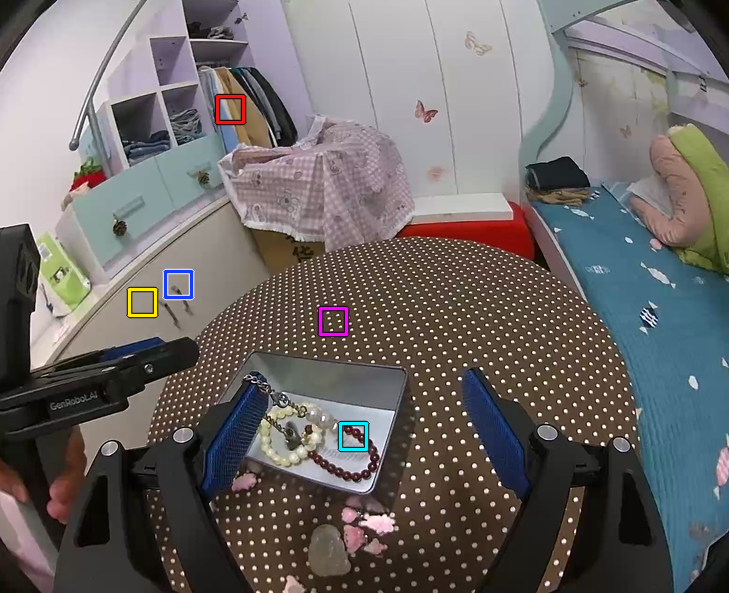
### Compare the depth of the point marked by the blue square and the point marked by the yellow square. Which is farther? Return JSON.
{"value": "point marked by the blue square"}

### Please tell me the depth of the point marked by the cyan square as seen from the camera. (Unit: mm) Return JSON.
{"value_mm": 226}

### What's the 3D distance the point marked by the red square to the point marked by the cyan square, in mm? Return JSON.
{"value_mm": 1366}

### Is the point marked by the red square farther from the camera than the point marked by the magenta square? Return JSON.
{"value": true}

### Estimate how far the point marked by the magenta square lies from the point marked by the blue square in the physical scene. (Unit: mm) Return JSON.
{"value_mm": 750}

